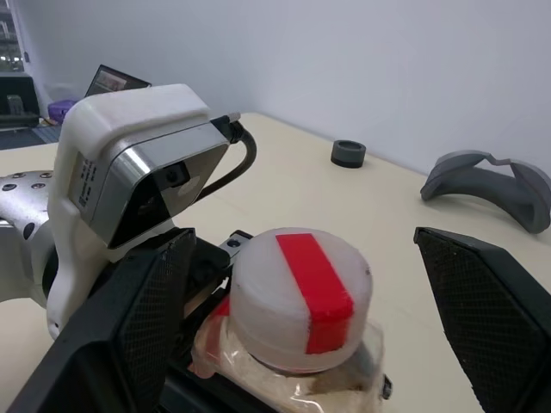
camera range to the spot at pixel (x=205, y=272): 6.0in
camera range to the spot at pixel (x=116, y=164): 3.9in
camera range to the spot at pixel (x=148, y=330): 2.7in
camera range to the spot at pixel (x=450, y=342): 3.4in
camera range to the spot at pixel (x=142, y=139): 4.1in
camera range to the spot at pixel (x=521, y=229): 18.4in
